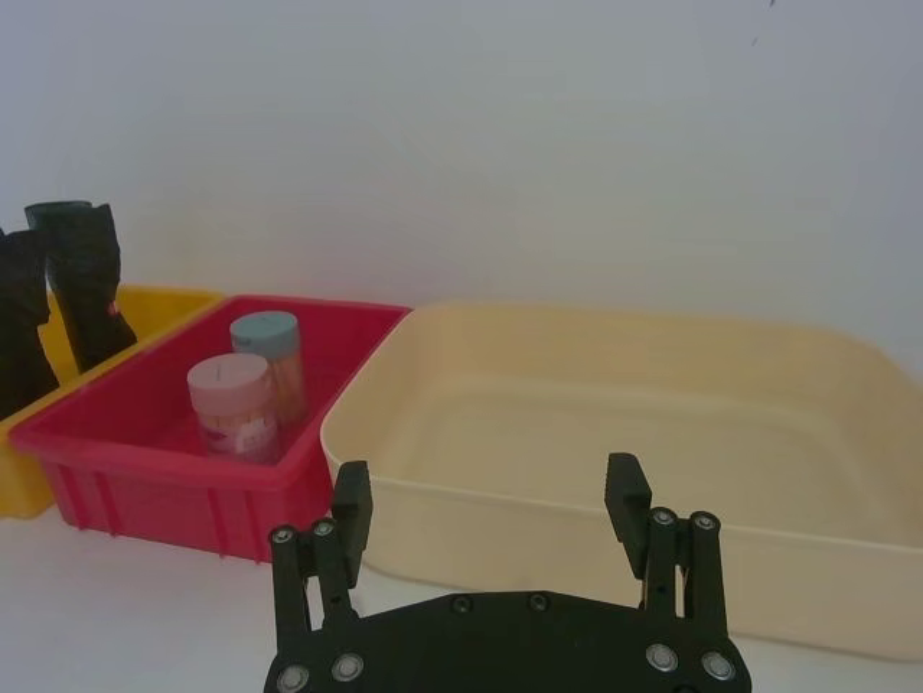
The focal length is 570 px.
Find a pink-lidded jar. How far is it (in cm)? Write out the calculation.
Pixel: (232, 390)
Opposite edges: (198, 414), (274, 406)
Apparent size = √((274 - 198)² + (414 - 406)²) = 76 px
Physical size ≈ 4.6 cm
Distance from the camera = focal length × physical size / apparent size = 570 × 4.6 / 76 = 34.5 cm
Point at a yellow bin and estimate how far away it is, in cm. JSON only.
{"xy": [155, 311], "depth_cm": 54.3}
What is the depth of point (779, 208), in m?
0.46
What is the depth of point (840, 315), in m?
0.48
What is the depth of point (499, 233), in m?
0.51
